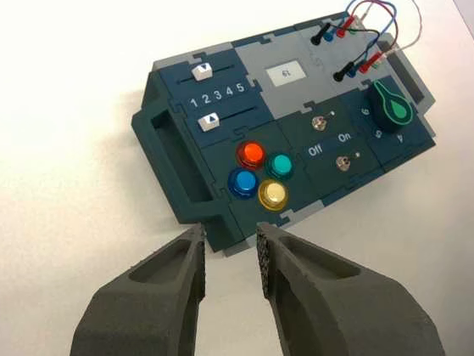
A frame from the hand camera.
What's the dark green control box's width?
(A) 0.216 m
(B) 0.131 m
A
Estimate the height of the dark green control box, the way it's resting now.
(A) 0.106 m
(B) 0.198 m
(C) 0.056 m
A
